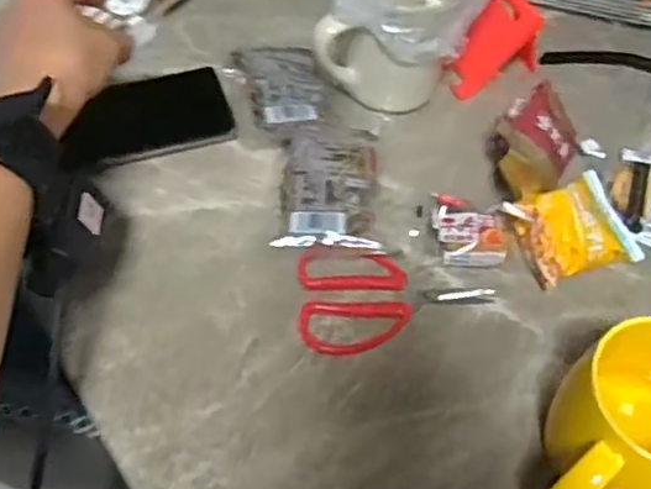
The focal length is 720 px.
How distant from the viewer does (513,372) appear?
43.1cm

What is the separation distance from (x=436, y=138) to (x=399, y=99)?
0.041m

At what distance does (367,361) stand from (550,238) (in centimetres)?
14.2

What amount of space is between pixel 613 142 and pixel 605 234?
10.5 cm

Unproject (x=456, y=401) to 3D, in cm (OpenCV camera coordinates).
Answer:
(7.7, 9.3, 42.0)

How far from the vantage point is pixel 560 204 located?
45.9 cm

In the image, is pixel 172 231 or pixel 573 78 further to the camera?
pixel 573 78

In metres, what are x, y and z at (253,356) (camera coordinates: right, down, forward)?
(-0.043, 0.067, 0.430)

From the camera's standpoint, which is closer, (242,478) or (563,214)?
(242,478)

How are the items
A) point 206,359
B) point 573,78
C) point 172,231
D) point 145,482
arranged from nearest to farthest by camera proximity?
point 145,482
point 206,359
point 172,231
point 573,78

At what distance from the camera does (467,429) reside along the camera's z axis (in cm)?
41.1

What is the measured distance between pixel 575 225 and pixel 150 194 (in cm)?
28.2

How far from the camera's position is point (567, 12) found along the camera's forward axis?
2.104ft

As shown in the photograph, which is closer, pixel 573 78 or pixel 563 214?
pixel 563 214

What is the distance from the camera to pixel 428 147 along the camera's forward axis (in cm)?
54.2

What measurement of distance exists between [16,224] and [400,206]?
257 mm

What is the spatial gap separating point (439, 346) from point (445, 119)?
0.200 metres

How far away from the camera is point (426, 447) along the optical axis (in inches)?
15.88

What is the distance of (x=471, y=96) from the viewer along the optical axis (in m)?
0.573

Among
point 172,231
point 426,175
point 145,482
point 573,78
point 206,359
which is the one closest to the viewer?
point 145,482

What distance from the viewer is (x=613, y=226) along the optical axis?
483 mm

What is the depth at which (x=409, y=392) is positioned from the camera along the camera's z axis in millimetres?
422

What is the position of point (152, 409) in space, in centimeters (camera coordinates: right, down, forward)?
(-9.7, 9.3, 40.7)
